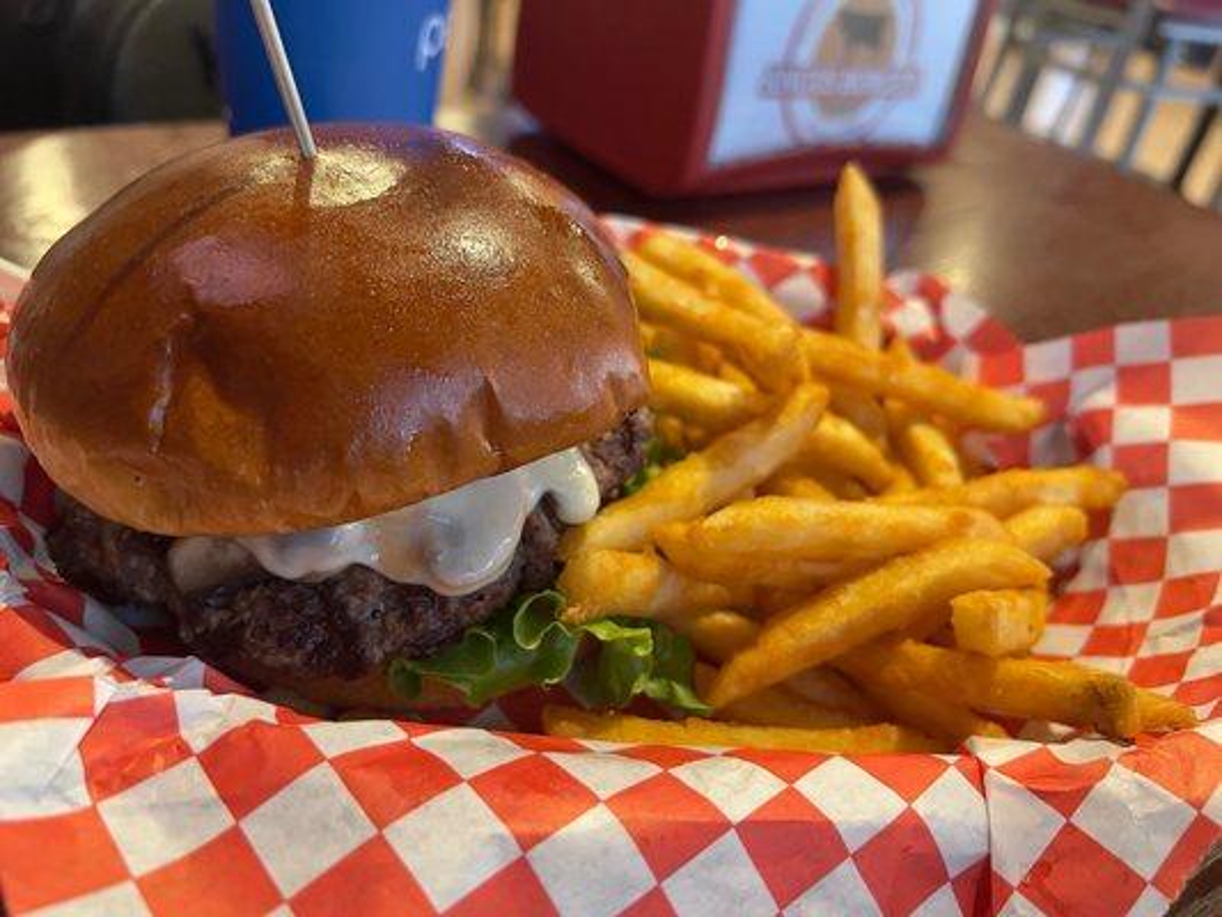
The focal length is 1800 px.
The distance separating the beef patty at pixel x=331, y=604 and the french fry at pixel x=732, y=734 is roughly 73 millimetres.
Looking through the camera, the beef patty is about 306 millimetres away.
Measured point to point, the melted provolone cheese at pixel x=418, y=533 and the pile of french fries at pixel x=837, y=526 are 75 millimetres apart.
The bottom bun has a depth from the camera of 318 millimetres.
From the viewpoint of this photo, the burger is 285 millimetres away.
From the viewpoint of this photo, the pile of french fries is 325 millimetres away.
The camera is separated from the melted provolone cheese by 310 millimetres.
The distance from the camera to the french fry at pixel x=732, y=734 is 315 millimetres.
